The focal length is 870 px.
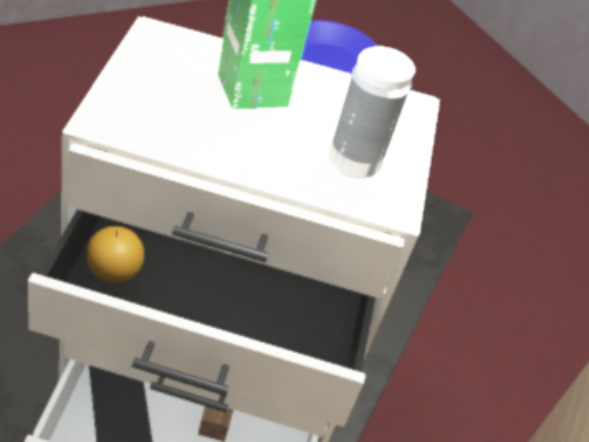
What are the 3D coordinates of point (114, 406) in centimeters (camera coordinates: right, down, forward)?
(-25.5, 26.4, 121.6)

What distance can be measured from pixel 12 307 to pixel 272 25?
669mm

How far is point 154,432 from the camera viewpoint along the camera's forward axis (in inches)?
47.58

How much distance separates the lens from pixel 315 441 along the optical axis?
1.177 m

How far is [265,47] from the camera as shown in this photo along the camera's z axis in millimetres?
943

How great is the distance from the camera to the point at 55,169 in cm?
283.8

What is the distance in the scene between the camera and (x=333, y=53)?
1434mm

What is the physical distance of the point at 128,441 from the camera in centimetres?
118.1

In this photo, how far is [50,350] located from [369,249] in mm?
602

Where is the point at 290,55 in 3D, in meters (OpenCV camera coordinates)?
(-0.005, -0.181, 0.961)

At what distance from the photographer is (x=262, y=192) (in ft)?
2.977

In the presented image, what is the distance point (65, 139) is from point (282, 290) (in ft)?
1.061

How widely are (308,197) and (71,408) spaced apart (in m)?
0.531

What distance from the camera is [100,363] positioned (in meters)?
1.147
